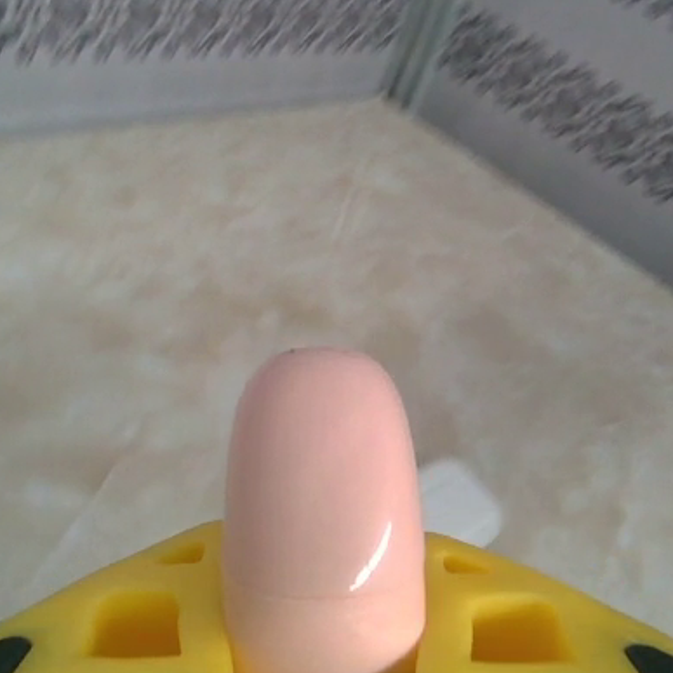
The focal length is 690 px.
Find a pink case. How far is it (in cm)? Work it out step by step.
Position in the image: (319, 505)
Edges: (223, 539), (423, 539)
Size in the image = 423 - 223 = 200 px
Actual size ≈ 1.9 cm
Depth = focal length × actual size / size in the image = 690 × 1.9 / 200 = 6.6 cm
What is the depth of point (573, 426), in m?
0.399
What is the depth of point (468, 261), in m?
0.510
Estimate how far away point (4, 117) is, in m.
0.470
